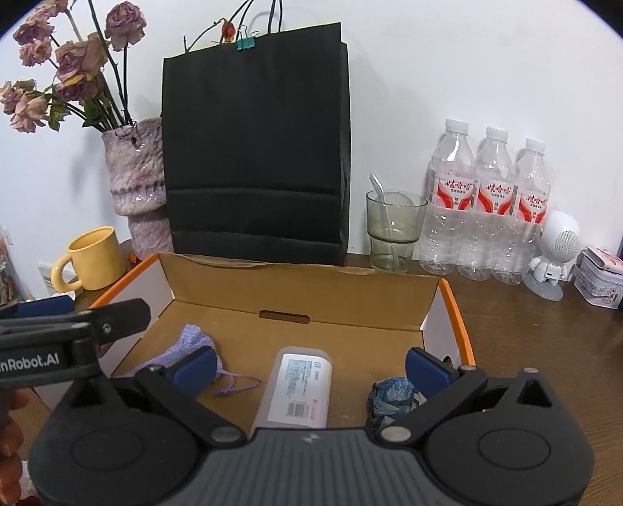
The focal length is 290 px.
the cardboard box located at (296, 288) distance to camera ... 305mm
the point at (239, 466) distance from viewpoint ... 45mm
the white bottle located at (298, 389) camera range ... 167mm
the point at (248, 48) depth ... 258mm
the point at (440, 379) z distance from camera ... 97mm
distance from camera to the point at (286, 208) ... 344mm
